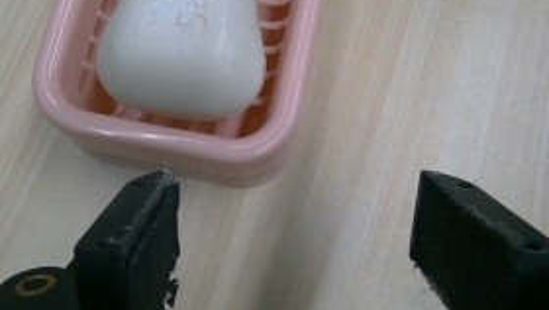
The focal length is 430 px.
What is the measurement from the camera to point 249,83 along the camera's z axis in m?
0.127

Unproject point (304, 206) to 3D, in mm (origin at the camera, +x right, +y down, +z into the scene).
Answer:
(11, 19, 157)

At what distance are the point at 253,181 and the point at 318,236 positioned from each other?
3.1 centimetres

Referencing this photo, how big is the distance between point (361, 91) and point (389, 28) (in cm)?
3.0

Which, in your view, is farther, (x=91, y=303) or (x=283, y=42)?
(x=283, y=42)

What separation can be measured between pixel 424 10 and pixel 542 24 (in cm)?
4.8

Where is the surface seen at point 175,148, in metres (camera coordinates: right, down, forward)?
(-0.030, -0.002, 0.128)

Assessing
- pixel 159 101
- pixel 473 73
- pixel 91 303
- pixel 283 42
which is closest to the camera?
pixel 91 303

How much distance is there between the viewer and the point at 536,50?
0.579 feet

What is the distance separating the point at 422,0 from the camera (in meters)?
0.181

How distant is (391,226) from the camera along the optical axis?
6.15 inches

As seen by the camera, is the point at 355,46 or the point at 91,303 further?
the point at 355,46

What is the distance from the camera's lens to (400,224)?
15.7cm

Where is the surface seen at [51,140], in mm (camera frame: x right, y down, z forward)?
(-85, -6, 159)

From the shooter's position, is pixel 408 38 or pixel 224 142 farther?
pixel 408 38

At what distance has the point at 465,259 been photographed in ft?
0.267

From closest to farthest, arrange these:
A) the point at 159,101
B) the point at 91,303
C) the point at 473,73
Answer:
the point at 91,303 → the point at 159,101 → the point at 473,73

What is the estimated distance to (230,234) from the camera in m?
0.153

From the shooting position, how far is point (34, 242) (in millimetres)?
149

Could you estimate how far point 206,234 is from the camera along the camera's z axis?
0.501ft

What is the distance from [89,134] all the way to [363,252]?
101mm

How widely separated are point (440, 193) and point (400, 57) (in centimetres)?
9.7
